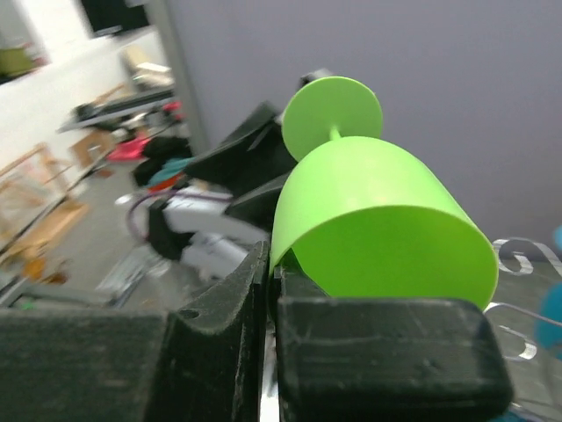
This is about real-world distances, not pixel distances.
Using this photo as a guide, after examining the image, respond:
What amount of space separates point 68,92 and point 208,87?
9.495ft

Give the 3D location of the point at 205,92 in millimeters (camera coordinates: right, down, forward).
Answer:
(-175, -245, 729)

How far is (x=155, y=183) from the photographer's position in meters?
1.104

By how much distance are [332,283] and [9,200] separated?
9.244 ft

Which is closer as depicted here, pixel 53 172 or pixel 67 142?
pixel 53 172

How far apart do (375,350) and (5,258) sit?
2801 millimetres

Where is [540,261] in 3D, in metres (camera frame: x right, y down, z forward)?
(0.567, 0.119, 0.765)

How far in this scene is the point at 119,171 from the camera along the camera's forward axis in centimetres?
321.5

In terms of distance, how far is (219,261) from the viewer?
58.2 centimetres

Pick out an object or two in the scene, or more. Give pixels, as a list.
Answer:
- wine glass (378, 211)

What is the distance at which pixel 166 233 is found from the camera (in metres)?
0.561

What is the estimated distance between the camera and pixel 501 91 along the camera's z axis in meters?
0.601

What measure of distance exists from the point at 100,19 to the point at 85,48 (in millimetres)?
2951

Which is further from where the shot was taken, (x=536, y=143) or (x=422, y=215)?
(x=536, y=143)

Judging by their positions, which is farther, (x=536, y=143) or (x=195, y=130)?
(x=195, y=130)

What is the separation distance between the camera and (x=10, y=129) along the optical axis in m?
2.406

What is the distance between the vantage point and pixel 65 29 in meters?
2.917

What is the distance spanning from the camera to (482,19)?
1.784 ft
